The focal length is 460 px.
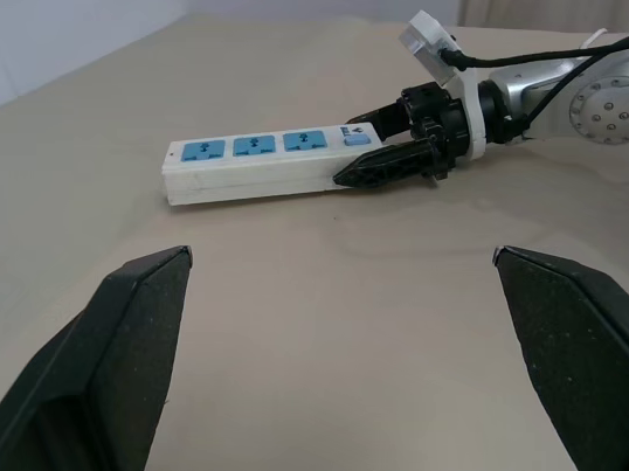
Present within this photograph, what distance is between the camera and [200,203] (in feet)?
1.362

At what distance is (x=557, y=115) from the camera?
1.174ft

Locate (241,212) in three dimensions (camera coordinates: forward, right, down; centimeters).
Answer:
(40.0, -6.4, -2.1)

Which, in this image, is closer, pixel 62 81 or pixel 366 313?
pixel 366 313

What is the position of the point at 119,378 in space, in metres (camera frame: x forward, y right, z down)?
(0.065, -0.028, 0.020)

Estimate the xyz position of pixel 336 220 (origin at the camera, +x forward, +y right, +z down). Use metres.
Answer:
(0.377, 0.017, -0.013)

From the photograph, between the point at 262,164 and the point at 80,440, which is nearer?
the point at 80,440

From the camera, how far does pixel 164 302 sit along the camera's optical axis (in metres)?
0.085

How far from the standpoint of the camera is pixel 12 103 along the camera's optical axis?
2.195 feet

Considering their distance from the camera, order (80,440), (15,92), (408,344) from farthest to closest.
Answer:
(15,92)
(408,344)
(80,440)

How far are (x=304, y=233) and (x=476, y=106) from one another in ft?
0.540

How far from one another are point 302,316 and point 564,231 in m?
0.202

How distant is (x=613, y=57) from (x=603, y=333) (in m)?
0.343

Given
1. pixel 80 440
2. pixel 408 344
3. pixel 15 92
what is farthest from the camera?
pixel 15 92

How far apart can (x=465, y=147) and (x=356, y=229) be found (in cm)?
10.9

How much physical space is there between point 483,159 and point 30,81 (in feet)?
2.176

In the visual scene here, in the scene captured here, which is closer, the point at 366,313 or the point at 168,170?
the point at 366,313

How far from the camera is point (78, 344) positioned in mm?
62

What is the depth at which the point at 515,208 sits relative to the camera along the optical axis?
0.365 meters

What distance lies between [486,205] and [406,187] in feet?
0.221

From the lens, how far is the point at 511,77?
1.192 feet

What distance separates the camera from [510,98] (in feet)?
1.184

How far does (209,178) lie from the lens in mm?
376
